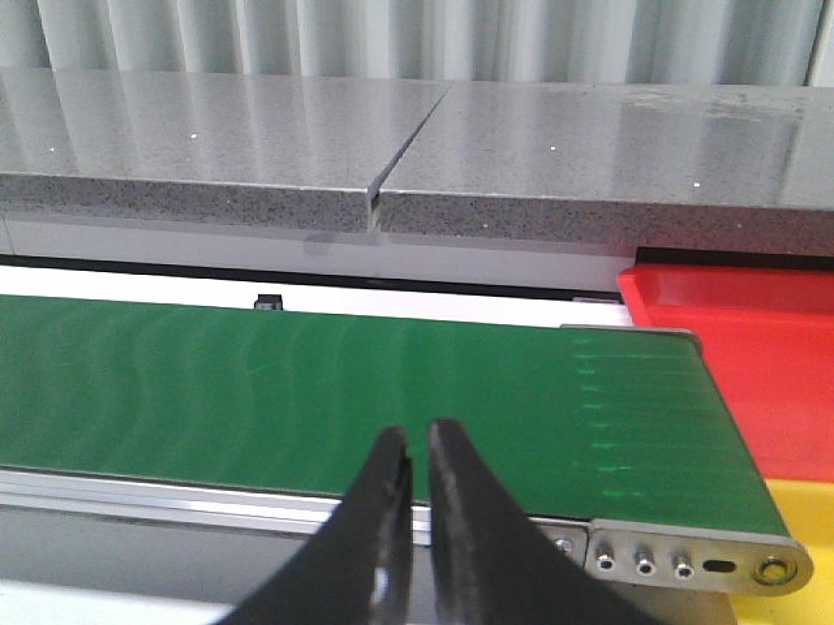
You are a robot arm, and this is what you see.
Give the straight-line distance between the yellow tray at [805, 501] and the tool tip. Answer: 28.8 cm.
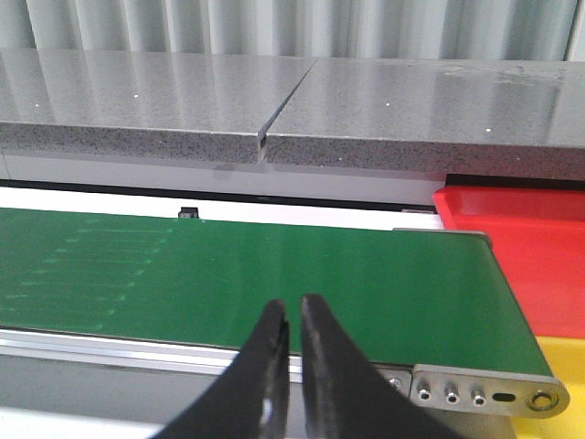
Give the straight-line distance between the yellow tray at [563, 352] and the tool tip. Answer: 28.8 cm.
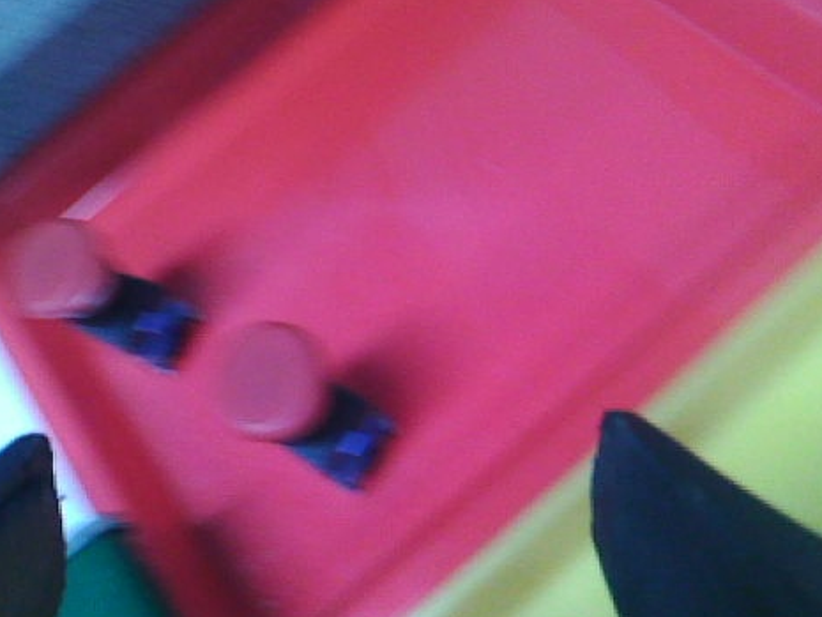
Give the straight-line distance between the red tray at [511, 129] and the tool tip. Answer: 27.2 cm.
